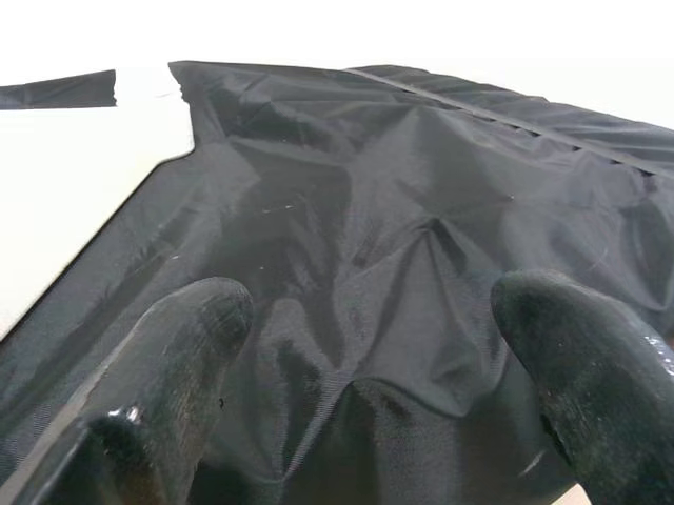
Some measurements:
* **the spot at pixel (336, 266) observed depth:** 15 cm
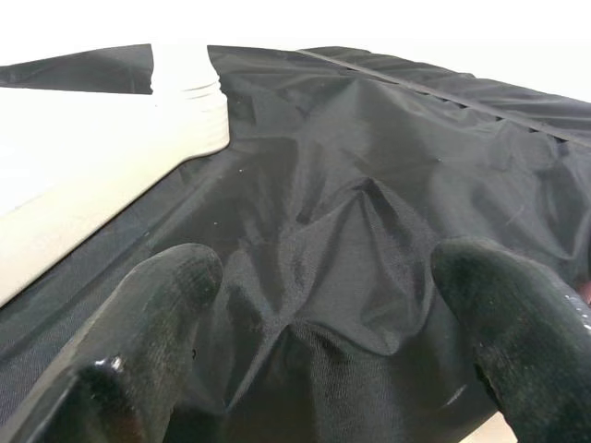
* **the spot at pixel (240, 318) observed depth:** 12 cm
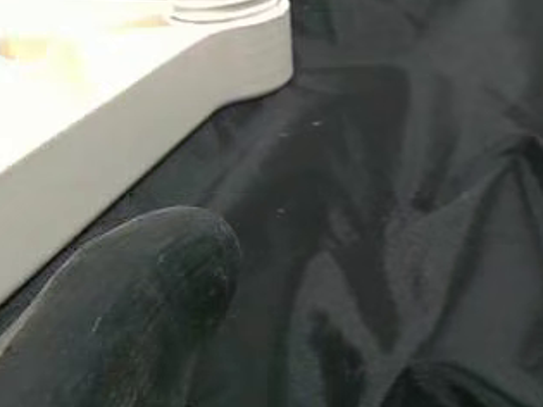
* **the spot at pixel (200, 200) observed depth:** 21 cm
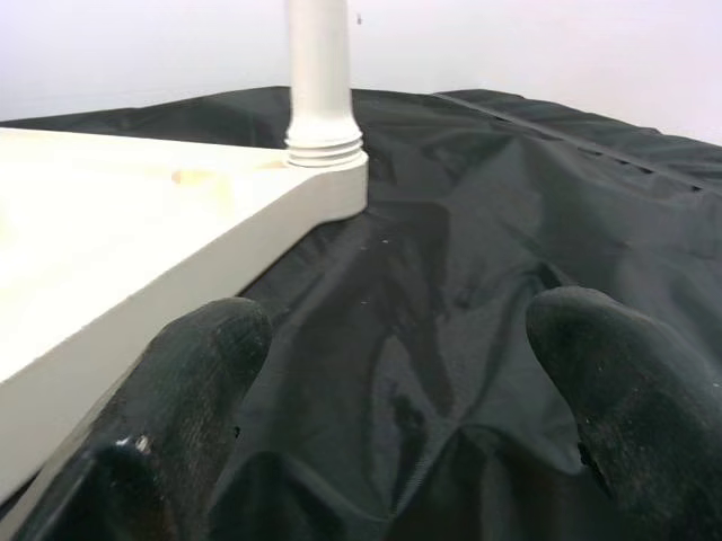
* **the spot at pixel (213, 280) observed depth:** 19 cm
